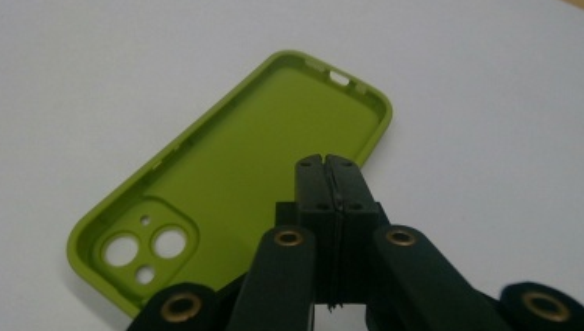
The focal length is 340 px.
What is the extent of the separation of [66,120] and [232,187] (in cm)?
9.1

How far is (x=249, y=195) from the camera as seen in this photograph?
0.151 meters

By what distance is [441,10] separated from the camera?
0.857 ft

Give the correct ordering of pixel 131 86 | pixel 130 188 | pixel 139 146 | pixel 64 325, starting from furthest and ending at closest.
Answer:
pixel 131 86, pixel 139 146, pixel 130 188, pixel 64 325

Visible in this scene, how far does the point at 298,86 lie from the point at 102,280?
131 millimetres

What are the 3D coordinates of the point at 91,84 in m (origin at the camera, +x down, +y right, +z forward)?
(-0.043, -0.107, 0.179)

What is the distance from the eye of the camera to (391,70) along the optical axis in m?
0.213

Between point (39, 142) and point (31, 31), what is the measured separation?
8.5cm

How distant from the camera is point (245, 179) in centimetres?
15.5

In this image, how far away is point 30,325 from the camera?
0.117 metres

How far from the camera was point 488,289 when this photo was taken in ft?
0.459

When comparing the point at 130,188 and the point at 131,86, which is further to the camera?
the point at 131,86

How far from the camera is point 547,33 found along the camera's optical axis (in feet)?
0.854

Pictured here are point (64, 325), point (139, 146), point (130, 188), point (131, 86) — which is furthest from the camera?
point (131, 86)

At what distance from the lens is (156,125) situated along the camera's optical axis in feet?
0.556

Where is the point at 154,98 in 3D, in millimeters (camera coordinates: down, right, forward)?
(-36, -73, 179)

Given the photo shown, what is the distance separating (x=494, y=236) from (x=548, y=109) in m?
0.111

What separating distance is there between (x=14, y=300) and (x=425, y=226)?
0.542ft

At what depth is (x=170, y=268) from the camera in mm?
130

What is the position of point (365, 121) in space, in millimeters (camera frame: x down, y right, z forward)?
(-24, 40, 183)

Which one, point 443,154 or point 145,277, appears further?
point 443,154

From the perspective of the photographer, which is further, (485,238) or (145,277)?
(485,238)

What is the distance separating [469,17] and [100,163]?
0.275m
